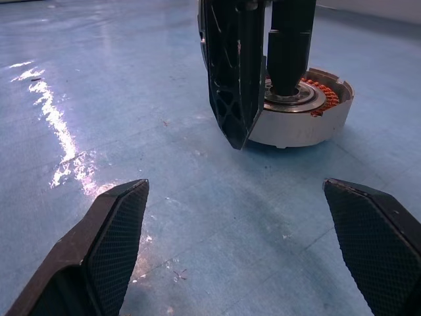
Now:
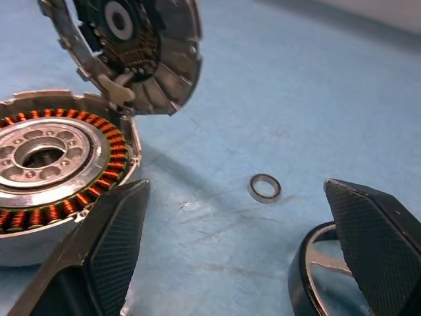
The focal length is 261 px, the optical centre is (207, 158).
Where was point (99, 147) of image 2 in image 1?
moved
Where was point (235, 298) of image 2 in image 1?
out of view
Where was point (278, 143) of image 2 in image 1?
out of view
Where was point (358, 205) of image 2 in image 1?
on the gripper
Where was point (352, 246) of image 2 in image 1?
on the gripper
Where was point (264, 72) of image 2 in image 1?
out of view
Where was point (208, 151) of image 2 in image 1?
hidden
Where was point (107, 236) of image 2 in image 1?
on the gripper
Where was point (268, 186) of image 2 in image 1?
out of view
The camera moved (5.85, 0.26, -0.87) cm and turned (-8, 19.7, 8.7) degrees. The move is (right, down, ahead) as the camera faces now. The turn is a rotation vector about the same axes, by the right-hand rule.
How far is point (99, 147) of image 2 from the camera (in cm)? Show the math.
Same point in image 1: it moved, so can't triangulate
Estimated depth ≈ 13.5 cm
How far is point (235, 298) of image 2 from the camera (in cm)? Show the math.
Same point in image 1: out of view, so can't triangulate
Estimated depth ≈ 12.1 cm
